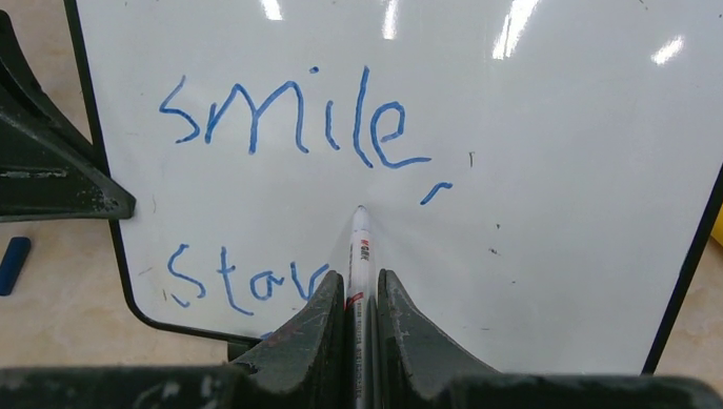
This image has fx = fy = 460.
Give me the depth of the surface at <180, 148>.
Approximately 239 mm
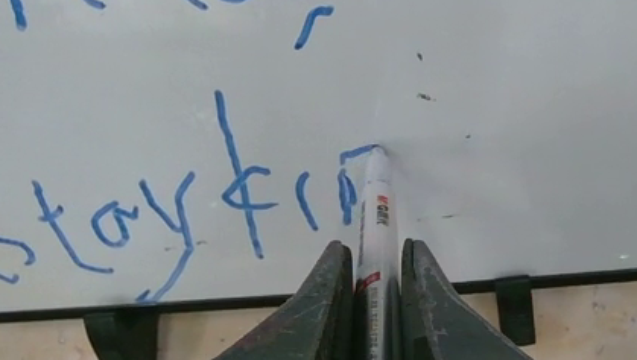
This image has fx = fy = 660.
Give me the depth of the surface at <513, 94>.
Approximately 213 mm
